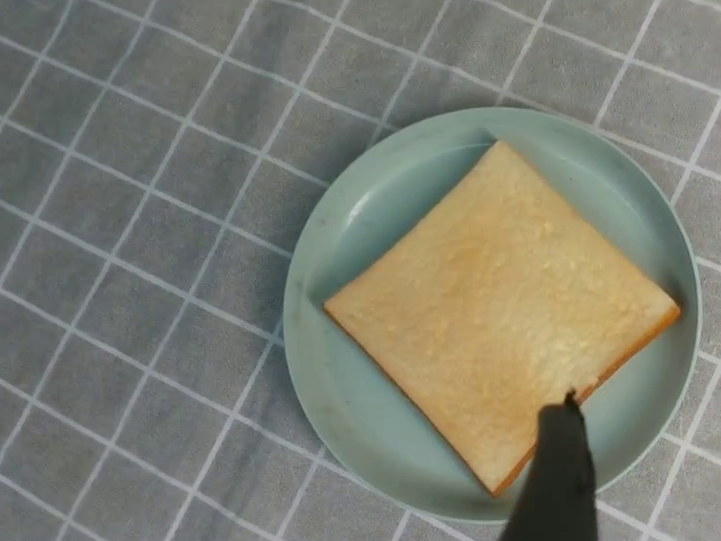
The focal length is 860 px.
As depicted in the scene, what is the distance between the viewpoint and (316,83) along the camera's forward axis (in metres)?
0.45

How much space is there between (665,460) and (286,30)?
0.919 feet

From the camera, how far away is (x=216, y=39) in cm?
46.6

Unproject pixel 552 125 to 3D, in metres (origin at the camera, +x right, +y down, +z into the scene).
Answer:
(0.088, -0.067, 0.390)

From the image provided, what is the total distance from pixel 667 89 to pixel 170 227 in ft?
0.83

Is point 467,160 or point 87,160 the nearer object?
point 467,160

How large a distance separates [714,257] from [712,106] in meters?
0.07

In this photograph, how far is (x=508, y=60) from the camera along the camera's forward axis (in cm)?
41.8

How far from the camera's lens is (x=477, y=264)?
0.37 m

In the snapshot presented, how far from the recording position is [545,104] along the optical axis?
1.343 ft

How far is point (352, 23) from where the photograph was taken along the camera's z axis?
44.5 centimetres

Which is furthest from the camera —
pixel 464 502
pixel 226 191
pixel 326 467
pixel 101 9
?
pixel 101 9

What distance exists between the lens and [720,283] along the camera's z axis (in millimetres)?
371

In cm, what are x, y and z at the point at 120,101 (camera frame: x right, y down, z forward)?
(-12.4, -8.8, 47.1)

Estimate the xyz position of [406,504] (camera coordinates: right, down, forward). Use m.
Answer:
(0.020, 0.100, 0.374)

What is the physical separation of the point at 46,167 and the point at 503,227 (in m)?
0.25

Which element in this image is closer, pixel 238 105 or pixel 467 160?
pixel 467 160

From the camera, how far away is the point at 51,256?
1.525 ft

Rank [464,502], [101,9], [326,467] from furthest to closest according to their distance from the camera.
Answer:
1. [101,9]
2. [326,467]
3. [464,502]

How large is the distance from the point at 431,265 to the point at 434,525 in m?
0.12

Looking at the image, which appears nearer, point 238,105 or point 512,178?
point 512,178

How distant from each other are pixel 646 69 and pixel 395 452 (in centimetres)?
21.4

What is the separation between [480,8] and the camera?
42.7 centimetres
